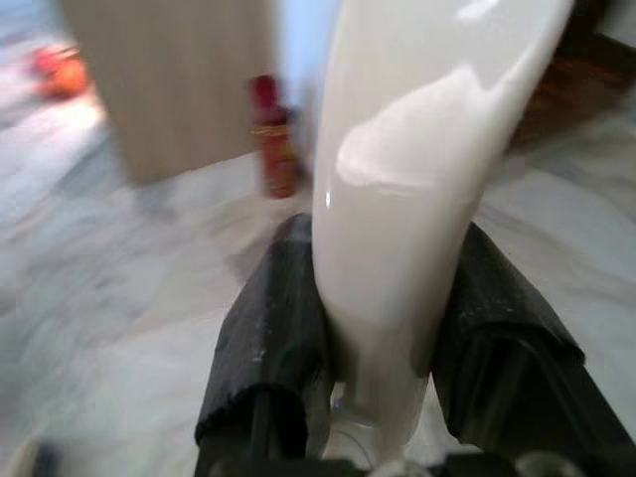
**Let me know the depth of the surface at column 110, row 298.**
887 millimeters

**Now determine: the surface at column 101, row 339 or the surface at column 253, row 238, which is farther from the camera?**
the surface at column 253, row 238

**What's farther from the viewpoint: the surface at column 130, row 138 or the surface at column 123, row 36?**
the surface at column 130, row 138

